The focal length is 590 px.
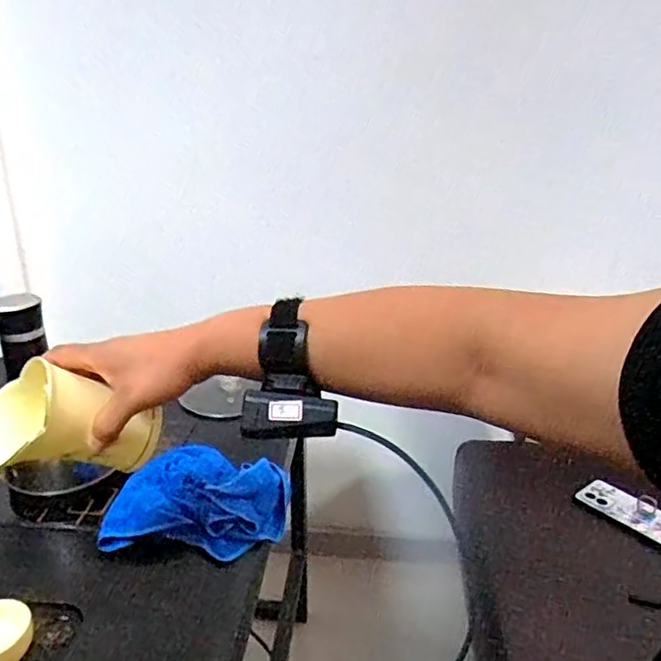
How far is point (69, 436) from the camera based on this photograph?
0.439m

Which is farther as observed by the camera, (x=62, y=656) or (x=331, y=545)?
(x=331, y=545)

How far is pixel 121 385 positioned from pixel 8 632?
0.789 feet

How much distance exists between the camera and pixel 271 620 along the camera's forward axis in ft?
3.898

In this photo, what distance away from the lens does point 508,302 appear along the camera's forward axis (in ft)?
1.252

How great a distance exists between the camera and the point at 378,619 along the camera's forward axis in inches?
48.16

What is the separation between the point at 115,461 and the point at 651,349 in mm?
397

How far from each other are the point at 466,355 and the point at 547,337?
0.198 feet

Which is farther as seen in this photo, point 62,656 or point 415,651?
point 415,651

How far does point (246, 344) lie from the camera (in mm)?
445

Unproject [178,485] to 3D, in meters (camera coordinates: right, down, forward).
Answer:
(-0.171, 0.175, 0.664)

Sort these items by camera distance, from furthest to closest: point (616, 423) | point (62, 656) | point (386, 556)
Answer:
1. point (386, 556)
2. point (62, 656)
3. point (616, 423)

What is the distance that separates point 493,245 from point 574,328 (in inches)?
21.33

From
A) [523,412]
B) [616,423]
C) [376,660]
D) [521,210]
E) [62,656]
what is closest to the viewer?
[616,423]

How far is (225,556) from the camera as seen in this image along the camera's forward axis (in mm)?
621

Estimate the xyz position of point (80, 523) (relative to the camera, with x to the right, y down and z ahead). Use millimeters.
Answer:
(-286, 221, 675)

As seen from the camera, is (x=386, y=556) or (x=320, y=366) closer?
(x=320, y=366)

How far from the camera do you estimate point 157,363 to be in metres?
0.440

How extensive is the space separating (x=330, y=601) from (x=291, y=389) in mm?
957

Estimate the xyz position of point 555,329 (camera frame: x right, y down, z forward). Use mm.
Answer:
(129, -1, 338)

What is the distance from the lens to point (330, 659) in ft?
3.816

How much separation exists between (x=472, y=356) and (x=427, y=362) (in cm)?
3.3

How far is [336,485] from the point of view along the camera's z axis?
4.075 feet
